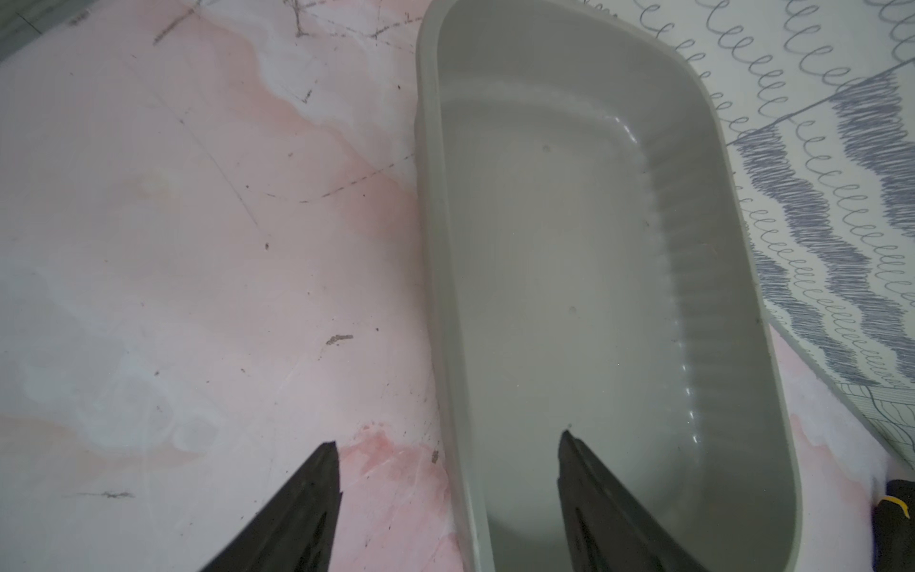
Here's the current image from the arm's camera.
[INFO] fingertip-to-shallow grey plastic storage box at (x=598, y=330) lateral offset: Right 0.116 m
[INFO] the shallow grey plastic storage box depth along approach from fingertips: 0.145 m
